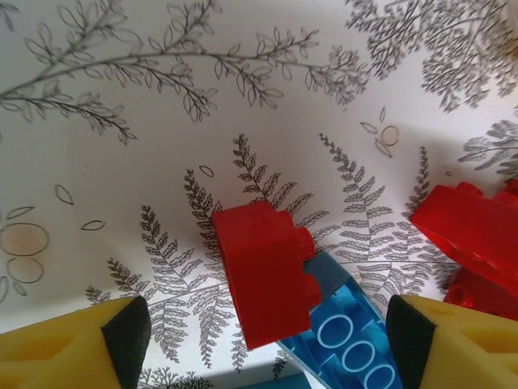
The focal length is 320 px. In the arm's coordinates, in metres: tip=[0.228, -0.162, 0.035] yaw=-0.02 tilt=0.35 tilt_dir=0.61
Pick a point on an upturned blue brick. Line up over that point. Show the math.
Upturned blue brick: pixel (348, 344)
Where the gripper would land: (267, 310)
Offset right in the image ~ 0.029 m
Offset up in the image ~ -0.022 m
Image right, in the arm's axes = (cos(yaw), sin(yaw)) = (cos(-0.02), sin(-0.02)) = (1.000, -0.020)
Image up, in the arm's axes = (-sin(yaw), cos(yaw)) = (0.020, 1.000)
Move = offset right * image right + offset up * image up = 0.029 * (1.000, -0.020) + (-0.022) * (0.020, 1.000) = (0.029, -0.023) m
Goal = tip + move = (0.228, -0.162) + (0.029, -0.023) = (0.257, -0.185) m
Length of the move = sqrt(0.029**2 + (-0.023)**2) = 0.037 m
Lined up before the move (within 0.02 m)? 0.037 >= 0.02, so no
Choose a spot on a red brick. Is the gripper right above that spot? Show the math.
Red brick: pixel (267, 271)
Where the gripper would land: (267, 310)
Offset right in the image ~ -0.002 m
Offset up in the image ~ 0.018 m
Image right, in the arm's axes = (cos(yaw), sin(yaw)) = (cos(-0.02), sin(-0.02)) = (1.000, -0.020)
Image up, in the arm's axes = (-sin(yaw), cos(yaw)) = (0.020, 1.000)
Move = offset right * image right + offset up * image up = -0.002 * (1.000, -0.020) + 0.018 * (0.020, 1.000) = (-0.002, 0.018) m
Goal = tip + move = (0.228, -0.162) + (-0.002, 0.018) = (0.226, -0.144) m
Length of the move = sqrt((-0.002)**2 + 0.018**2) = 0.018 m
Lined up (within 0.02 m)? 0.018 < 0.02, so yes
